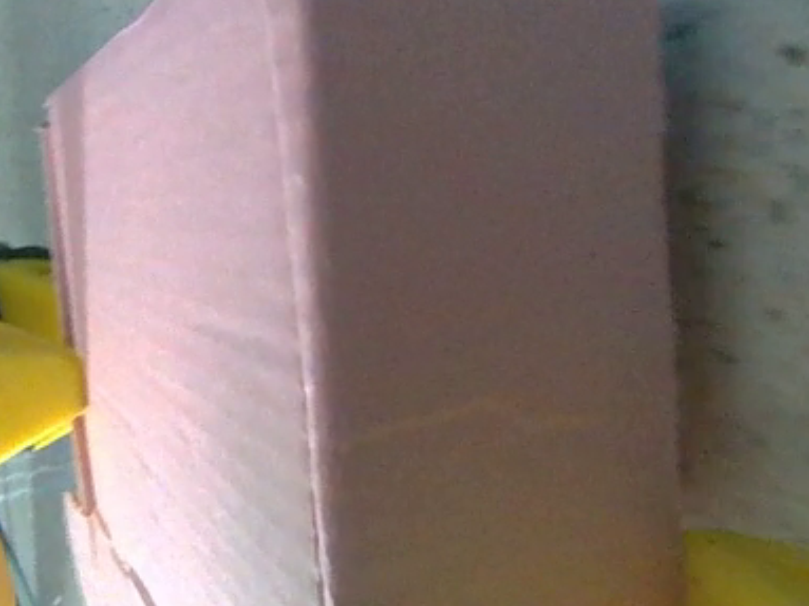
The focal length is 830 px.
**Question:** What planar move lines the claw up with the pink paper box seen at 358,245, no forward motion (millimetres)? No need to be exact. Use a full sentence.
**Answer:** Getting the TCP in line with the pink paper box takes 2 millimetres to the right and 43 millimetres up.

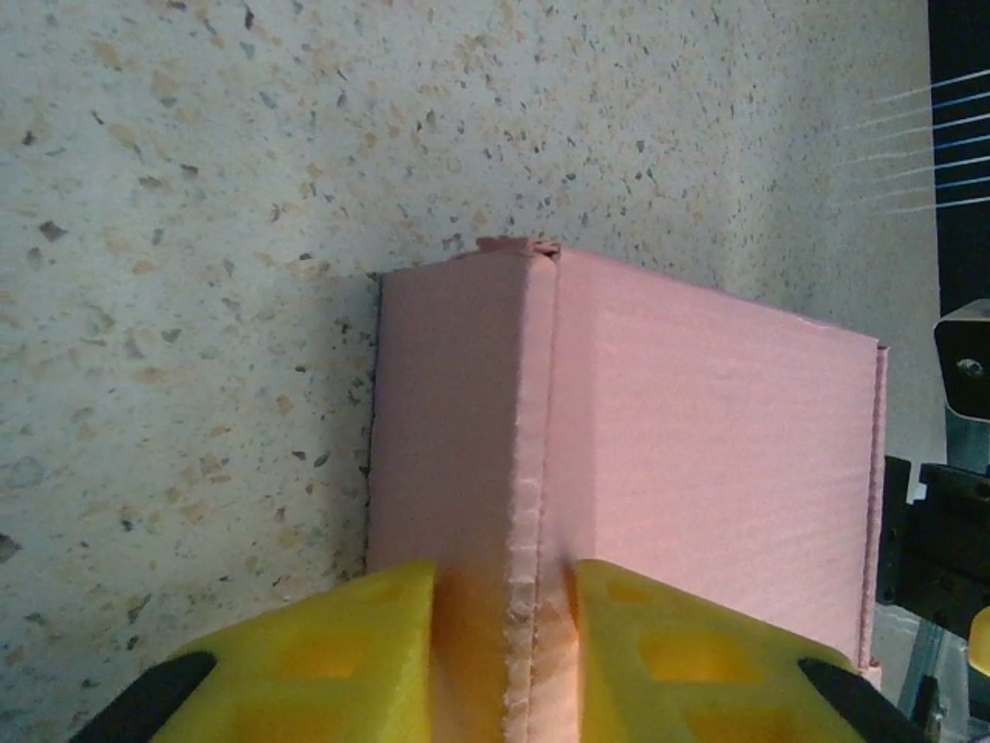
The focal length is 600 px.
**Question:** What planar move lines the claw up with the pink paper box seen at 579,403, no forward motion (millimetres)? No need to be exact. Use a full sentence.
**Answer:** Getting the TCP in line with the pink paper box takes 11 millimetres to the right and 26 millimetres up.

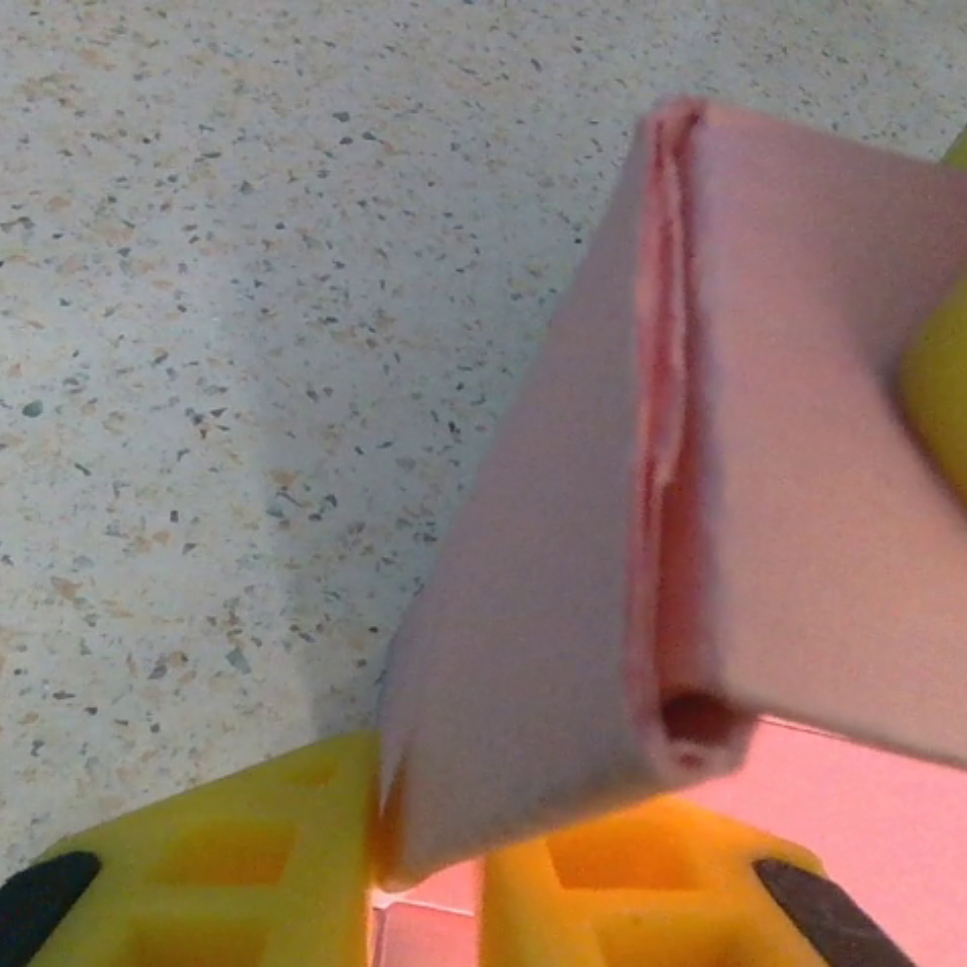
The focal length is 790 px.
**Question:** What planar move lines the claw up with the creased pink sheet seen at 708,536, no forward motion (millimetres)? No need to be exact. Use a full sentence.
**Answer:** Getting the TCP in line with the creased pink sheet seen at 708,536 takes 16 millimetres to the right and 50 millimetres up.

